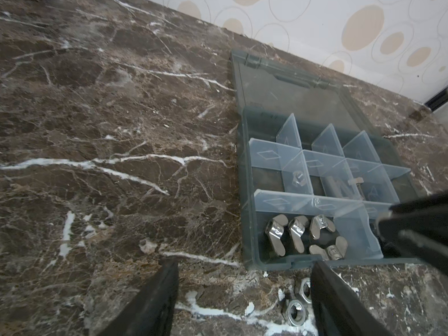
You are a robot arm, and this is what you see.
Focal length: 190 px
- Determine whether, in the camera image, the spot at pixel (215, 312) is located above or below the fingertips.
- The spot at pixel (215, 312) appears below the fingertips in the camera image.
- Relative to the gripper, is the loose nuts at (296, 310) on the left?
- no
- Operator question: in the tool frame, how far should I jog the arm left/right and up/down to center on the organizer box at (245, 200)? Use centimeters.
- Shift 0.4 cm to the right and 4.4 cm down.
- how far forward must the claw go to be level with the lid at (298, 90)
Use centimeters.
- Looks like 39.9 cm.
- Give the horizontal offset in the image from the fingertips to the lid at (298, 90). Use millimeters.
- Something like 129 mm to the right.
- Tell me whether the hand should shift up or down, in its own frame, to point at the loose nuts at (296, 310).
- For pointing at the loose nuts at (296, 310), the required vertical shift in gripper coordinates is down.
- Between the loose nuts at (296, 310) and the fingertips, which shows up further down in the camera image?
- The loose nuts at (296, 310) is further down in the camera image.
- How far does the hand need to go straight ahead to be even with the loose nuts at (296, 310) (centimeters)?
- 6.0 cm or so.
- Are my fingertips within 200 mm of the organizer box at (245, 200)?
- yes
